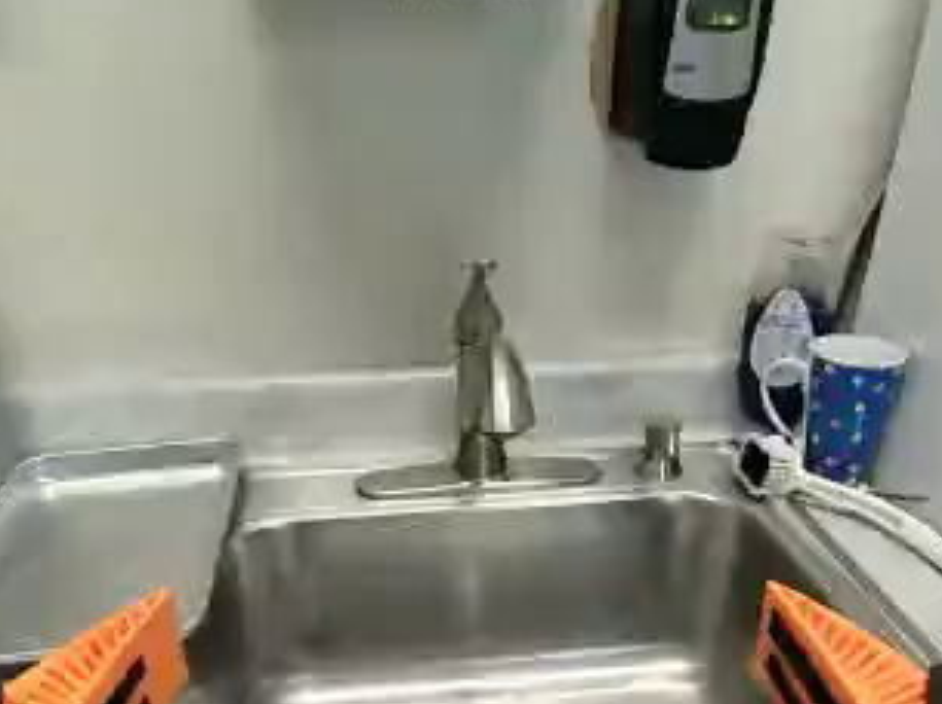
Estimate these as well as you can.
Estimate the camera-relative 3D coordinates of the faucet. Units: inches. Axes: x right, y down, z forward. (0.8, -1.5, 21.0)
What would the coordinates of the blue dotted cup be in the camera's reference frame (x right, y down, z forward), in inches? (14.5, -2.5, 27.3)
